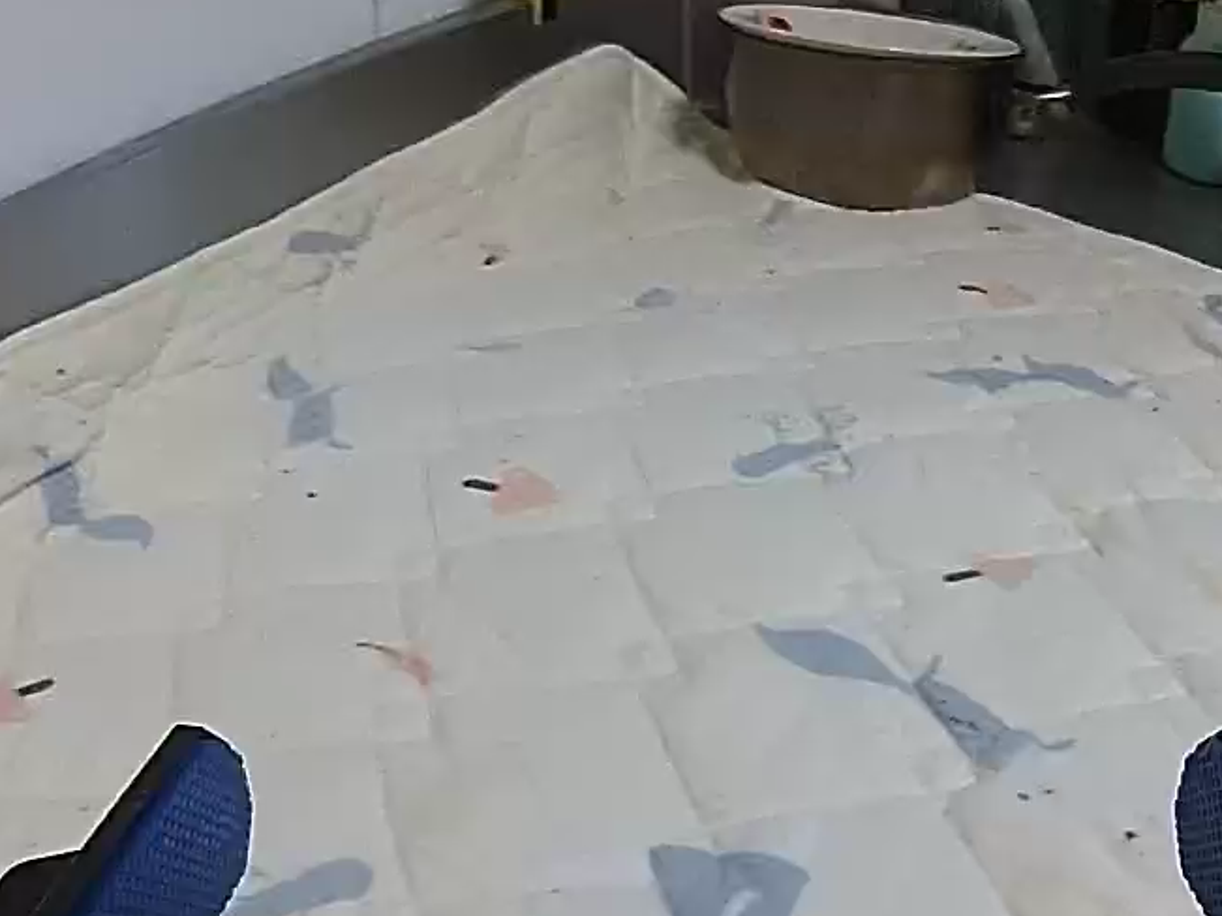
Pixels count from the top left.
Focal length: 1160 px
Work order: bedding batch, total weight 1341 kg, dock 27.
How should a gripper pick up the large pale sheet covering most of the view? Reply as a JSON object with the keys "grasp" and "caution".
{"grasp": "pinch a free edge or a raised fold and lift slowly", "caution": "check that nothing is resting on the fabric or catching it before pulling"}
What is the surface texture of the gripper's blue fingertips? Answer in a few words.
a fine grid of small bumps
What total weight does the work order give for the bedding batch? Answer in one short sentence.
The work order gives a total weight of 1341 kg.
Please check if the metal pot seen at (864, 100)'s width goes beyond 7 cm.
yep
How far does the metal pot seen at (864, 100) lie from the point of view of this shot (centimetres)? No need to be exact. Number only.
63
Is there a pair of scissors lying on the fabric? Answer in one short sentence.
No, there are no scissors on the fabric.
